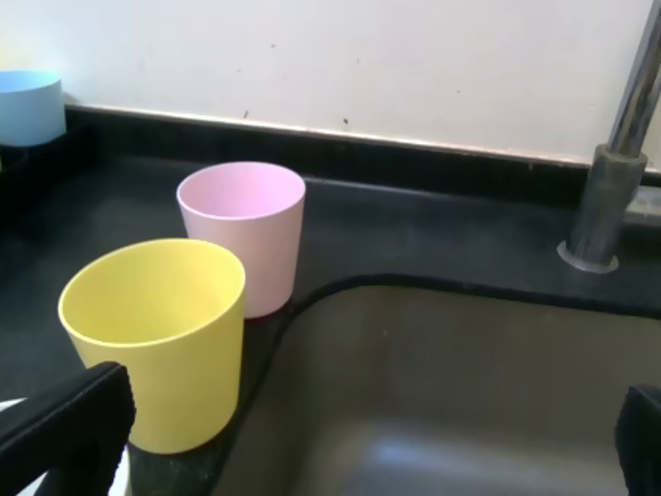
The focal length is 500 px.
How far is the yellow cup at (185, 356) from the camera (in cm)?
24.4
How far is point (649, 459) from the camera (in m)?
0.09
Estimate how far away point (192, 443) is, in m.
0.24
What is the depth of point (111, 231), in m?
0.40
